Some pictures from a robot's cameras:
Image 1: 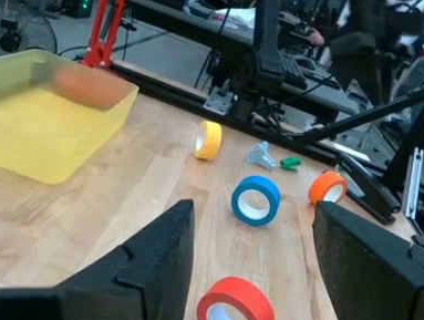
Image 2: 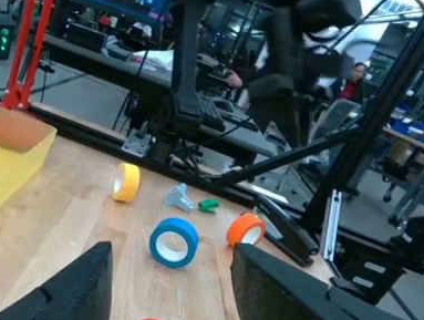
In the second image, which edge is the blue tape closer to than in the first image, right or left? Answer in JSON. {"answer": "left"}
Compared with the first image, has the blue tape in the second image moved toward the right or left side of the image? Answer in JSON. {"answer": "left"}
